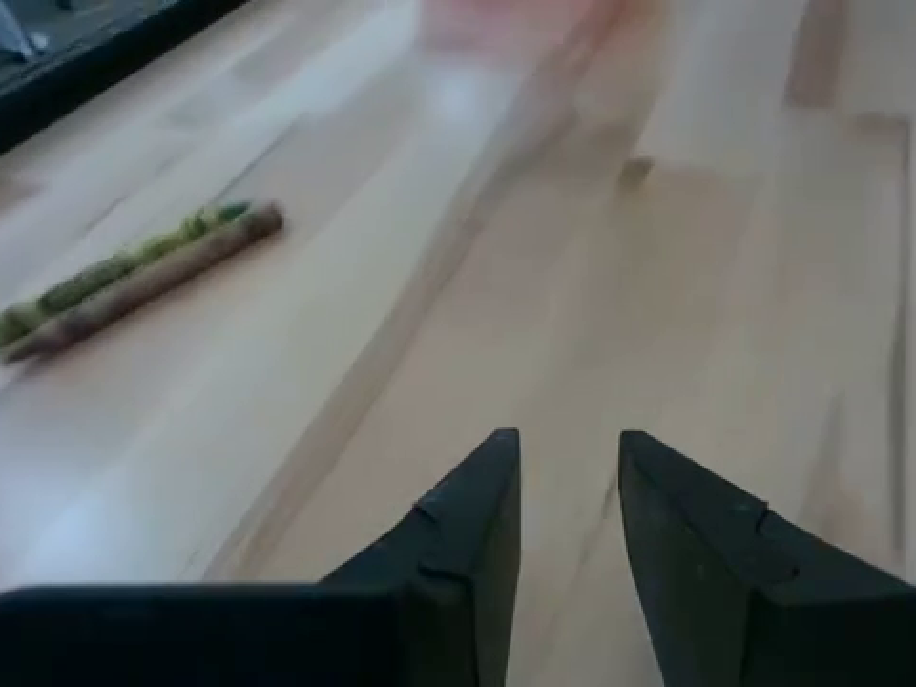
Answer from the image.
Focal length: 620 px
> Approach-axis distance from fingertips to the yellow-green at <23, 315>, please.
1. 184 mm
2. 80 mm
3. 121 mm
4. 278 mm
2. 80 mm
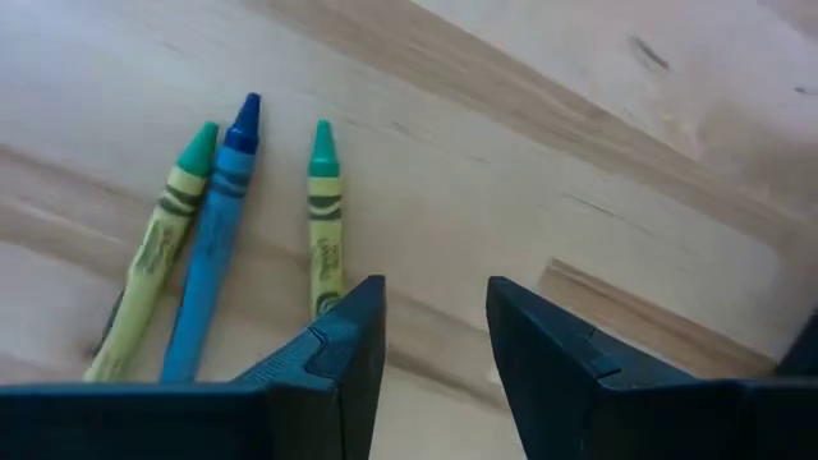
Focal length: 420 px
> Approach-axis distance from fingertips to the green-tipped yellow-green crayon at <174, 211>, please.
11 mm.
